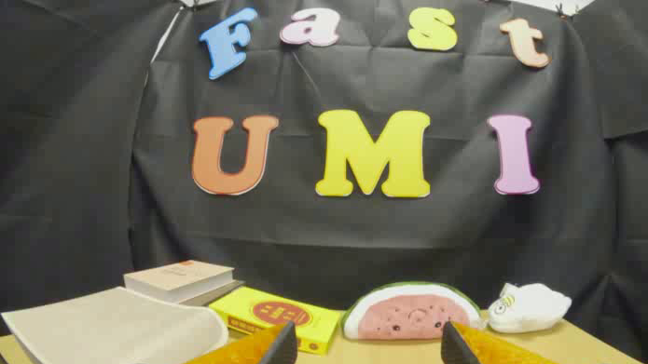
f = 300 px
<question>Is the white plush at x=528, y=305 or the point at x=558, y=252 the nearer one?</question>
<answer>I'd say the white plush at x=528, y=305.</answer>
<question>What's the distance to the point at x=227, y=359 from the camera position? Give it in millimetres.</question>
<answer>The point at x=227, y=359 sits about 101 millimetres away.</answer>
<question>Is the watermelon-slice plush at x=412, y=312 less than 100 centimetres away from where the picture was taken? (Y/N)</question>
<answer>Y</answer>
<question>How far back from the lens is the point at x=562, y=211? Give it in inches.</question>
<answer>Around 29.7 inches.</answer>
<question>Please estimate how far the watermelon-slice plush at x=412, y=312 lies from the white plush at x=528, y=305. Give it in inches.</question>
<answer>About 10.2 inches, straight-line.</answer>
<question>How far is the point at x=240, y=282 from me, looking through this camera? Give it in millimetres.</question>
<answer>819 millimetres from the camera.</answer>
